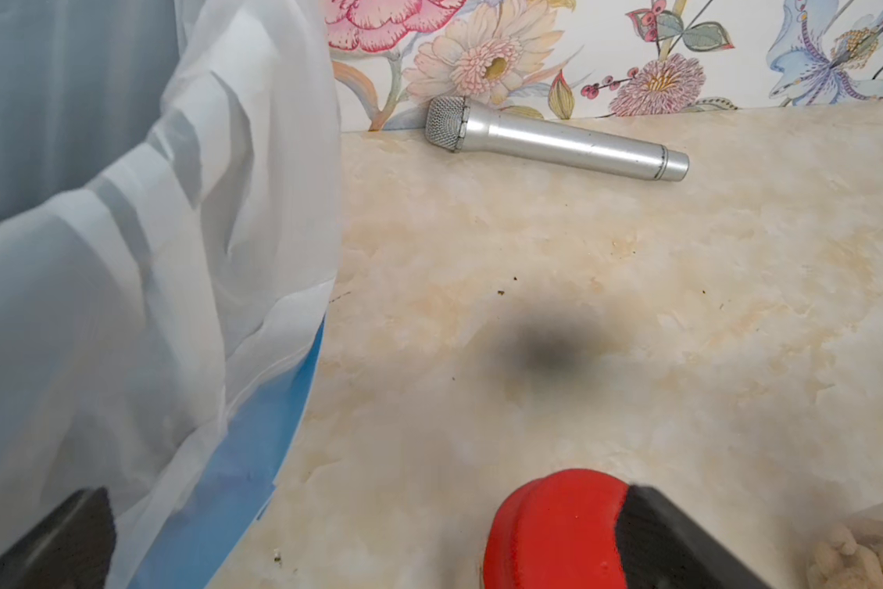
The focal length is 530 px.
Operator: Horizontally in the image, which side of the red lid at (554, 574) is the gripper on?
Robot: left
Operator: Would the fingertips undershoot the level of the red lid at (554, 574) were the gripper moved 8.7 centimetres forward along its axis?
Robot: nope
